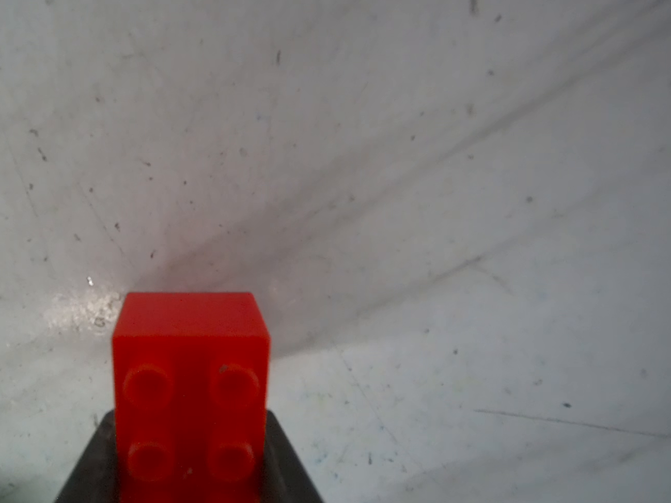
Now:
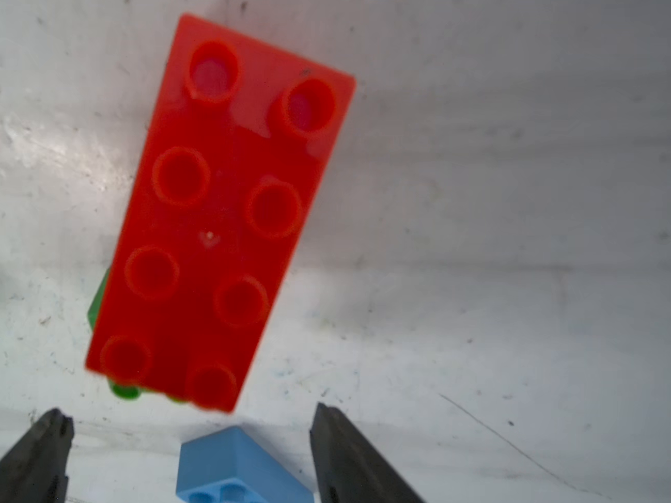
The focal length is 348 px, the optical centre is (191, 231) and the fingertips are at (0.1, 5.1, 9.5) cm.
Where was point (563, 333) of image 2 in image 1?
[529, 303]
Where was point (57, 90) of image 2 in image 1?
[27, 332]
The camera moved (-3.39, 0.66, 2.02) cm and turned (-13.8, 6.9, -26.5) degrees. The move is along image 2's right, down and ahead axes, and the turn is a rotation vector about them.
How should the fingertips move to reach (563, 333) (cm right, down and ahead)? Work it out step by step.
Same point in image 1: (529, 303)
Lens distortion: small
With the camera's turn undone = (529, 303) rotated by (13.8, -6.9, 26.5) degrees = (402, 331)
Disparity in x = 402 - 563 = -161 px
Pixels from centre = 402 - 191 = 211 px
Depth = (focal length * move right - pixels from centre * move ahead) / disparity = (348 * (-3.39) - 211 * 2.02) / (-161) = (-1179.72 - 426.22) / (-161) = -1605.94 / (-161) = 10.0 cm
Right of the camera = (x - centre x) * depth / focal length = (563 - 191) * 10.0 / 348 = 10.7 cm
Down from the camera = (y - centre y) * depth / focal length = (333 - 231) * 10.0 / 348 = 2.9 cm
Offset = (right, down, depth) - fingertips = (10.7, 2.9, 10.0) - (0.1, 5.1, 9.5) = (10.6, -2.2, 0.5) cm
Between the fingers? no
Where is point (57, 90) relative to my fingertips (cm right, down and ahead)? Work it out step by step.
Same point in image 1: (27, 332)
Lens distortion: small
With the camera's turn undone = (27, 332) rotated by (13.8, -6.9, 26.5) degrees = (-34, 155)
Disparity in x = -34 - 57 = -91 px
Pixels from centre = -34 - 191 = -225 px
Depth = (focal length * move right - pixels from centre * move ahead) / disparity = (348 * (-3.39) - (-225) * 2.02) / (-91) = (-1179.72 - (-454.5)) / (-91) = -725.22 / (-91) = 8.0 cm
Right of the camera: about -3.1 cm
Down from the camera: about -3.0 cm
Offset = (right, down, depth) - fingertips = (-3.1, -3.0, 8.0) - (0.1, 5.1, 9.5) = (-3.2, -8.1, -1.5) cm
Between the fingers? no
